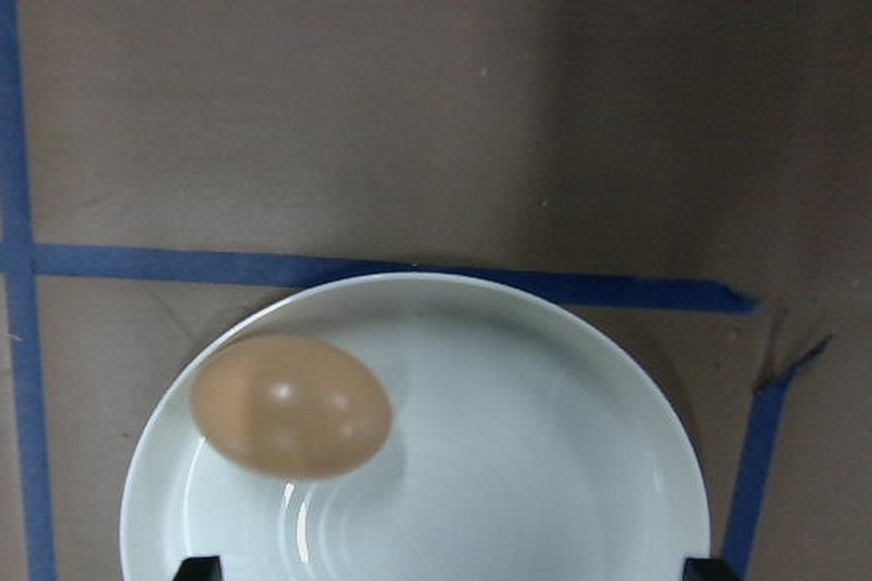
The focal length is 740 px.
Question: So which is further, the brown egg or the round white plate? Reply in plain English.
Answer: Of the brown egg and the round white plate, the more distant from the viewpoint is the round white plate.

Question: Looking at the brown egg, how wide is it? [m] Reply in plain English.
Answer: The width across the brown egg works out to 0.041 m.

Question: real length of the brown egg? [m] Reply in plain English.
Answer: End to end, the brown egg spans about 0.058 m.

